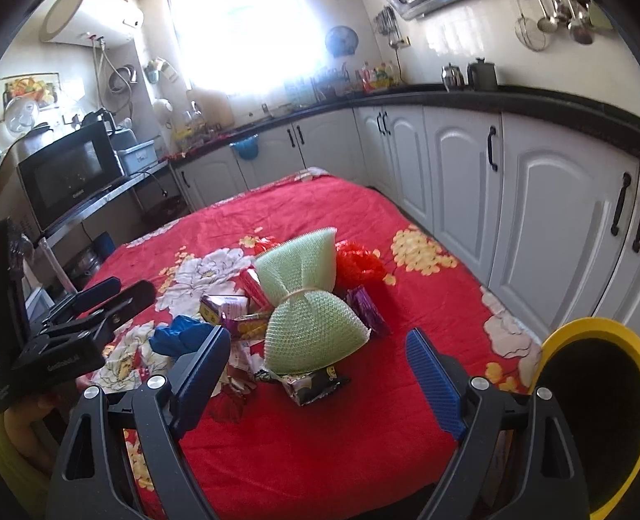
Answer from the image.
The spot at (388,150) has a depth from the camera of 125.4 cm.
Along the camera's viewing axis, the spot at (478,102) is 47.5 cm out.
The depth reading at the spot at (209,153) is 143.3 cm.
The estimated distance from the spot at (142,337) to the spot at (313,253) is 27.0 cm.
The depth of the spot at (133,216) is 137.7 cm.
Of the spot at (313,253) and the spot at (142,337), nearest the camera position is the spot at (313,253).
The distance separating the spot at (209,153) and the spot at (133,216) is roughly 67.9 cm.
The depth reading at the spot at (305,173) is 67.1 cm.
